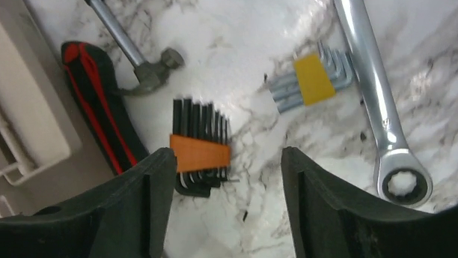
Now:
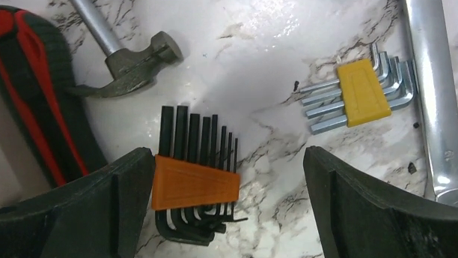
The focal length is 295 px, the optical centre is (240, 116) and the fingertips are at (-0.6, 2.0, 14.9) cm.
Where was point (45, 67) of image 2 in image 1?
[98, 78]
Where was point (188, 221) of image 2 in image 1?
[195, 181]
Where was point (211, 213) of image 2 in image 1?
[210, 175]
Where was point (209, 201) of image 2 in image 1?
[209, 166]
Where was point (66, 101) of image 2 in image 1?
[111, 100]
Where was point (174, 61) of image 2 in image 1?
[179, 67]
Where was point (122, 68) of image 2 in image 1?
[144, 75]
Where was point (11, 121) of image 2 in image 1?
[80, 115]
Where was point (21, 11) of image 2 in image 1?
[82, 43]
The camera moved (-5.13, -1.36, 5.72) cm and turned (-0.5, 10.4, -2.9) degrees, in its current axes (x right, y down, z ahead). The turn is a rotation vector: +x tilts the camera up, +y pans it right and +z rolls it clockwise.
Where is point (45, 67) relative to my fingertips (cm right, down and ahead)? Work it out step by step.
Same point in image 1: (98, 78)
Lens distortion: small
Without the rotation = (98, 78) rotated by (0.5, -10.4, 2.9) degrees = (27, 61)
Disparity in x = 27 - 45 = -18 px
Pixels from centre = 27 - 240 = -213 px
Depth = (focal length * move right - pixels from centre * move ahead) / disparity = (295 * (-5.13) - (-213) * 5.72) / (-18) = (-1513.35 - (-1218.36)) / (-18) = -294.99 / (-18) = 16.4 cm
Right of the camera ≈ -11.0 cm
Down from the camera ≈ -2.8 cm
Offset = (right, down, depth) - fingertips = (-11.0, -2.8, 16.4) - (-0.6, 2.0, 14.9) = (-10.4, -4.8, 1.5) cm
If I closed now, would that point be between the fingertips? no
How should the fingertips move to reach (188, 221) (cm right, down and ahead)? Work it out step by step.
Same point in image 1: (195, 181)
Lens distortion: small
Without the rotation = (195, 181) rotated by (0.5, -10.4, 2.9) degrees = (135, 177)
Disparity in x = 135 - 188 = -53 px
Pixels from centre = 135 - 240 = -105 px
Depth = (focal length * move right - pixels from centre * move ahead) / disparity = (295 * (-5.13) - (-105) * 5.72) / (-53) = (-1513.35 - (-600.6)) / (-53) = -912.75 / (-53) = 17.2 cm
Right of the camera = (x - centre x) * depth / focal length = (188 - 240) * 17.2 / 295 = -3.0 cm
Down from the camera = (y - centre y) * depth / focal length = (221 - 116) * 17.2 / 295 = 6.1 cm
Offset = (right, down, depth) - fingertips = (-3.0, 6.1, 17.2) - (-0.6, 2.0, 14.9) = (-2.4, 4.1, 2.3) cm
If I closed now, would that point be between the fingertips? no
